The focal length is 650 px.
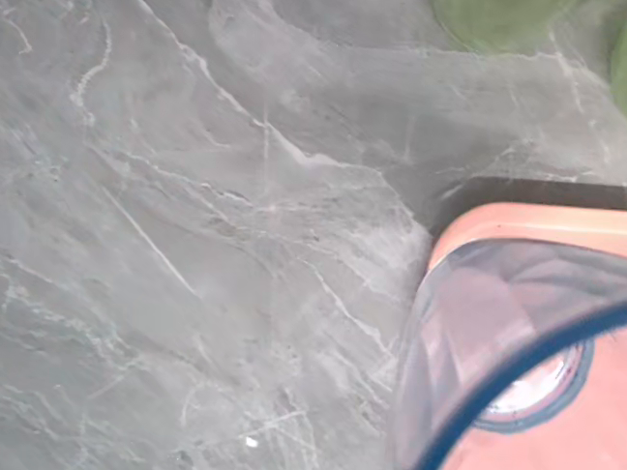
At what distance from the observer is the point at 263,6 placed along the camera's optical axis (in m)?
0.315

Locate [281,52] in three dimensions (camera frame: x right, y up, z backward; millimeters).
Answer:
(-15, 84, -314)

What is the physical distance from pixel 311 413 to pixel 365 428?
0.084 feet

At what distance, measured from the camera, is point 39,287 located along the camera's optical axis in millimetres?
328

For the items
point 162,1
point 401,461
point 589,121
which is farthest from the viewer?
point 162,1

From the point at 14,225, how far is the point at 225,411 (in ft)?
0.425

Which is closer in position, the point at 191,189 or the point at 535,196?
the point at 535,196

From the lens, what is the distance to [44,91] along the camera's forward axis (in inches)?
12.92

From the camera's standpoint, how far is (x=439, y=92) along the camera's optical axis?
30.4cm

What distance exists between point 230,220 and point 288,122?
5.1cm

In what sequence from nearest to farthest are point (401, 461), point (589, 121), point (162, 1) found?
1. point (401, 461)
2. point (589, 121)
3. point (162, 1)

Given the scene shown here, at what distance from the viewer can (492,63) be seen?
0.300m

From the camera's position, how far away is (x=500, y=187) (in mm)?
300

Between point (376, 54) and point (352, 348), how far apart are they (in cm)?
13.1

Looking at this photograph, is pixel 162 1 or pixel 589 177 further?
pixel 162 1

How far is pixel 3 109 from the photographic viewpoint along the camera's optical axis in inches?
13.02

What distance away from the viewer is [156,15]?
321 millimetres

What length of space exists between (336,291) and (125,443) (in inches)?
4.49

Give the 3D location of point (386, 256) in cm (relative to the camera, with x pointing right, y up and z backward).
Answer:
(3.5, -0.9, -30.7)

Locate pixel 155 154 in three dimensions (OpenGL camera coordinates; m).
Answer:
(-0.074, 0.038, -0.321)

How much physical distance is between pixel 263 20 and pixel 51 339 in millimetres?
171

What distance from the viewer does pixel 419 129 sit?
1.001 ft

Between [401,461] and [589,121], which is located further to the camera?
[589,121]
